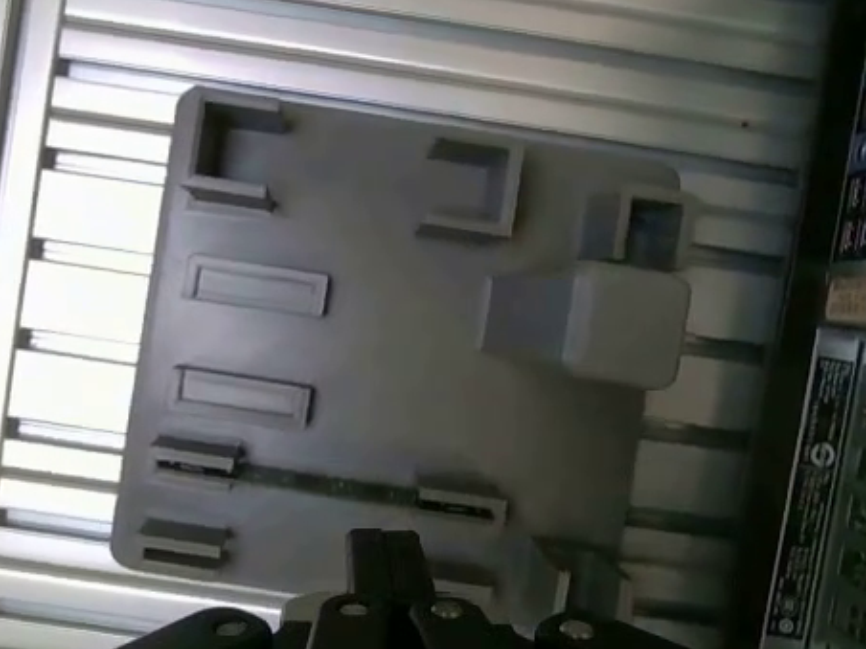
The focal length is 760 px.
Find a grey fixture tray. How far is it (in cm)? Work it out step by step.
Location: (341, 376)
Opposite edges: (146, 326), (641, 397)
Size in pixels = sqrt((641 - 146)^2 + (397 - 326)^2) = 500 px
True size ≈ 21.4 cm
Distance from the camera = focal length * true size / size in pixels = 760 * 21.4 / 500 = 32.5 cm
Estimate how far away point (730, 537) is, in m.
0.333
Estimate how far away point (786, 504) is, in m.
0.312
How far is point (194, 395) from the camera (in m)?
0.312
